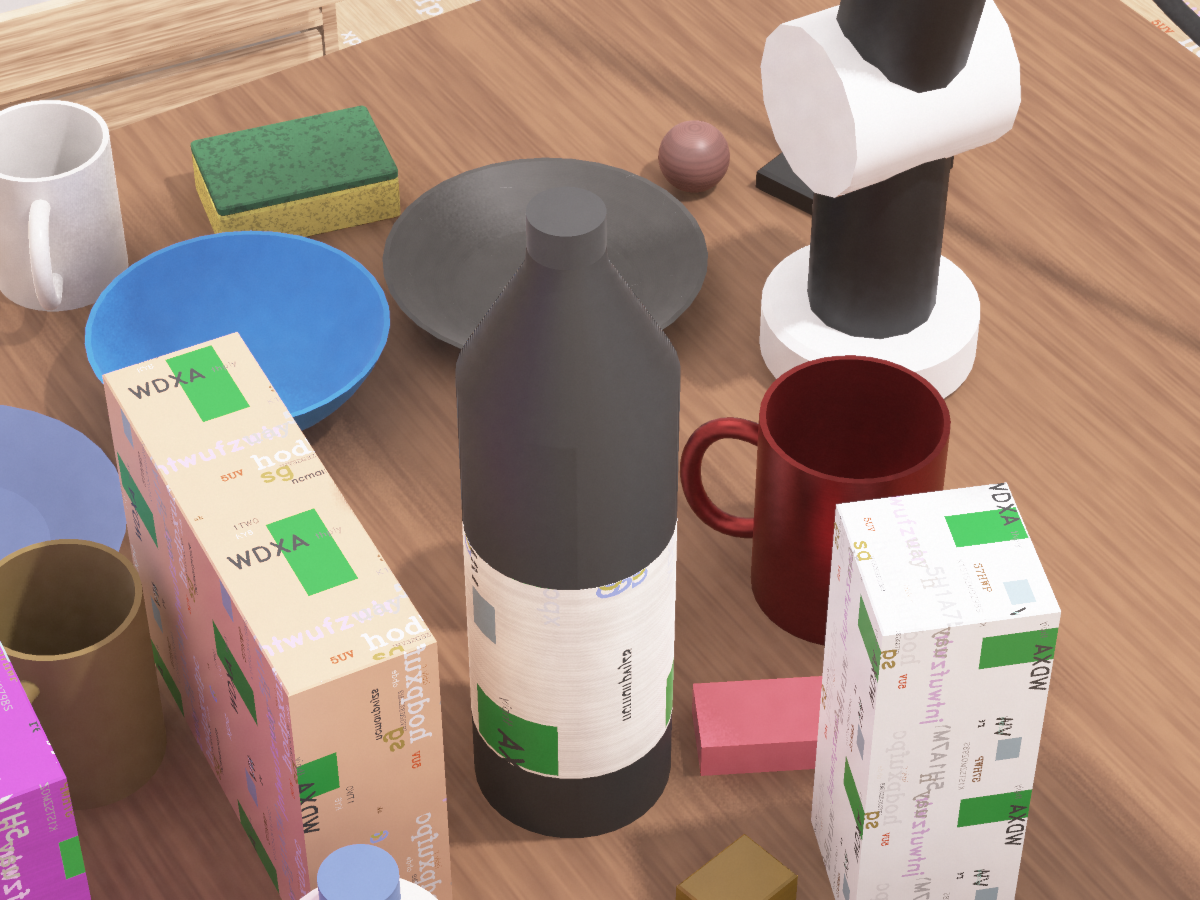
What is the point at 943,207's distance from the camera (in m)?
1.363

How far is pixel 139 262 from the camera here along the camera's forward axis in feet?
4.665

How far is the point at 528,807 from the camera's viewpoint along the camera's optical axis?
1194 millimetres

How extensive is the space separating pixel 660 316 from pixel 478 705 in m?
0.319

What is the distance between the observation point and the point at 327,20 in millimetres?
2576

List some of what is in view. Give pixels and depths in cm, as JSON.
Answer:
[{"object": "sponge", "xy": [298, 175], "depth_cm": 149.5}, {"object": "mug", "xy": [57, 213], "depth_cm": 142.0}]

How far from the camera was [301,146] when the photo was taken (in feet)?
4.969

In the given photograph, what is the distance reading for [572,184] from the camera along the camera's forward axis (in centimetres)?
151.4

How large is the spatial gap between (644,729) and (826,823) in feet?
0.287

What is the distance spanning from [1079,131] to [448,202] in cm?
36.9

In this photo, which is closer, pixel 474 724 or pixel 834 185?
pixel 474 724

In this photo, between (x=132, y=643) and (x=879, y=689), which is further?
(x=132, y=643)

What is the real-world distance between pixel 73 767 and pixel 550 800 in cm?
20.7

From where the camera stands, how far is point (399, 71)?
162.3 centimetres

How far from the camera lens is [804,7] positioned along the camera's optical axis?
1672mm

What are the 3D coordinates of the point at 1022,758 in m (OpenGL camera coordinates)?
(0.167, -0.122, -1.089)

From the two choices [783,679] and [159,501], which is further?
[783,679]

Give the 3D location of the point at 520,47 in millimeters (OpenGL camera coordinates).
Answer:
(-47, 240, -1641)
